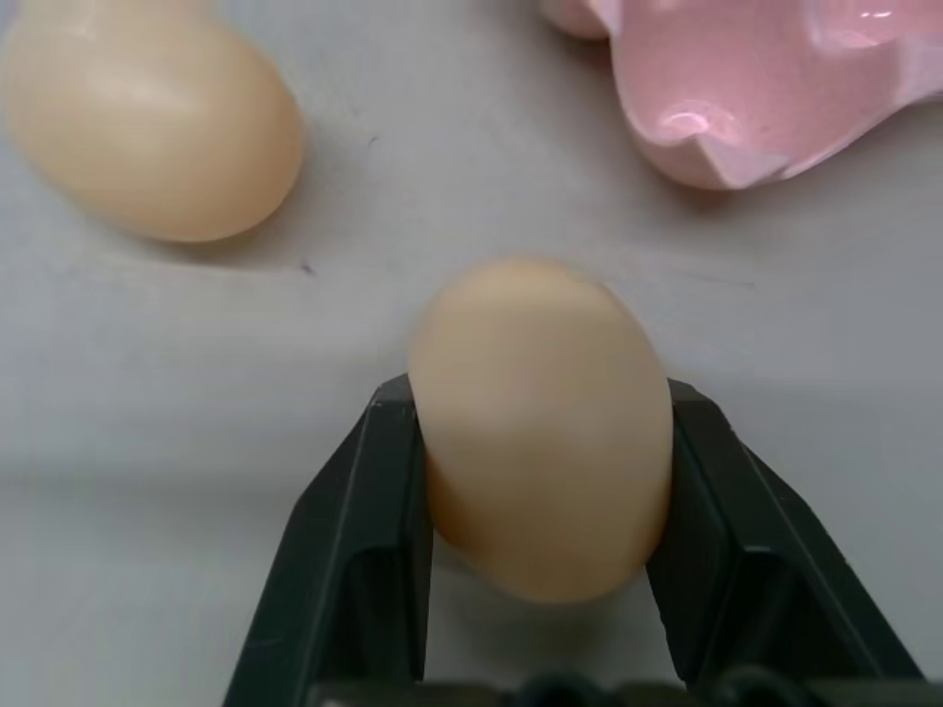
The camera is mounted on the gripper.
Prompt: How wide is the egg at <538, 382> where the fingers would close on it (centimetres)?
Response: 3.2 centimetres

